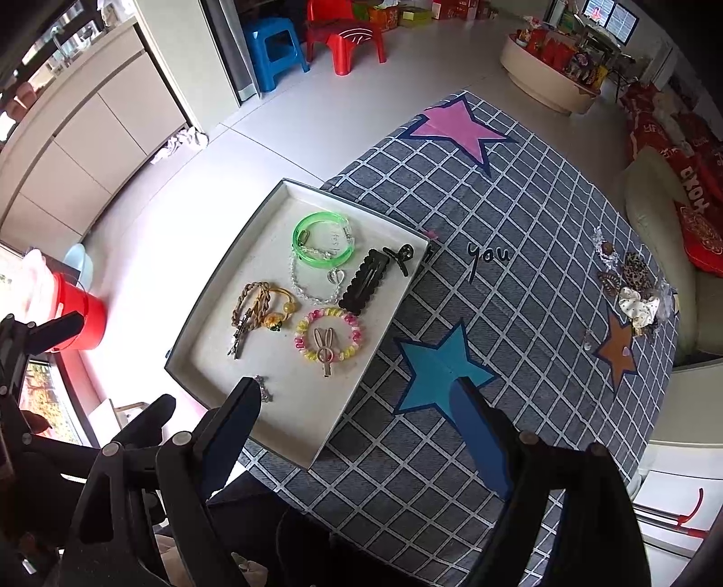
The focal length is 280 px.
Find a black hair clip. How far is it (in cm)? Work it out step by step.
Position in the image: (373, 267)
Opposite edges: (348, 310), (381, 253)
Span in pixels = sqrt((381 - 348)**2 + (310 - 253)**2) = 66 px
Physical span ~ 7.8 cm
Distance from the camera = focal length * physical span / span in pixels = 280 * 7.8 / 66 = 33.1 cm
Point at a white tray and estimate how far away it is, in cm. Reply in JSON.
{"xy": [294, 425], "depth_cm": 28.5}
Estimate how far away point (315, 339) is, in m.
0.301
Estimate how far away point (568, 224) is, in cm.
34.9
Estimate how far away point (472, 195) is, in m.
0.359
